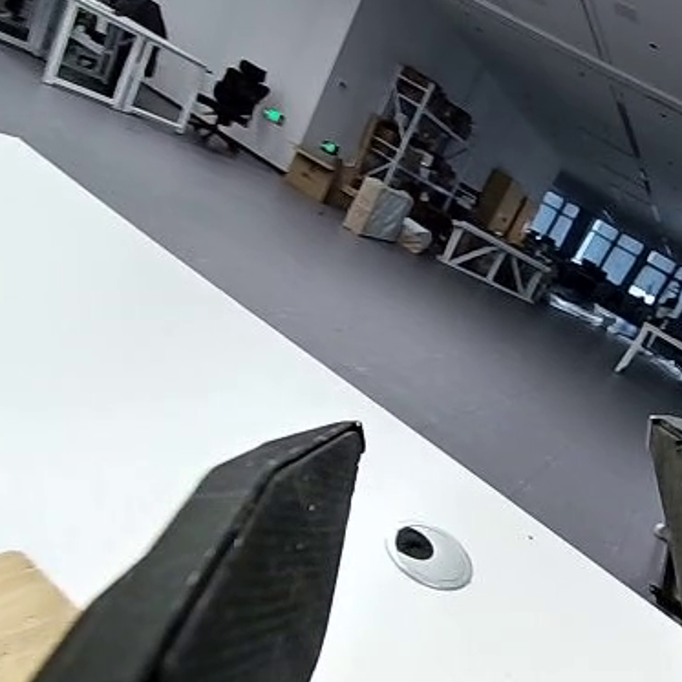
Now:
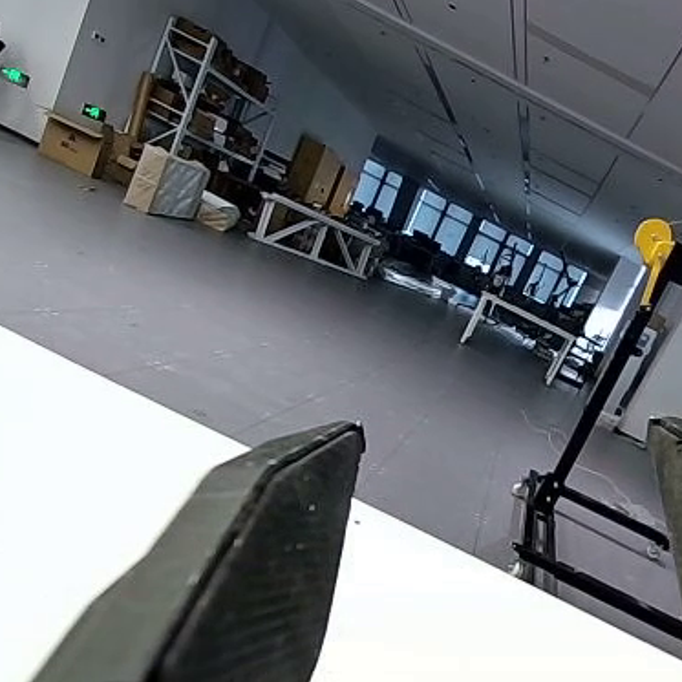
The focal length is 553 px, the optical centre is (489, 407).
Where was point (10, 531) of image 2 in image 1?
hidden
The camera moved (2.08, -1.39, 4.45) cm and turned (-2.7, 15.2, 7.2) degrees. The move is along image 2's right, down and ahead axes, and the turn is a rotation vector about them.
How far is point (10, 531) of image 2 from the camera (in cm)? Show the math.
In image 1: hidden, so can't triangulate
Estimated depth ≈ 26.7 cm
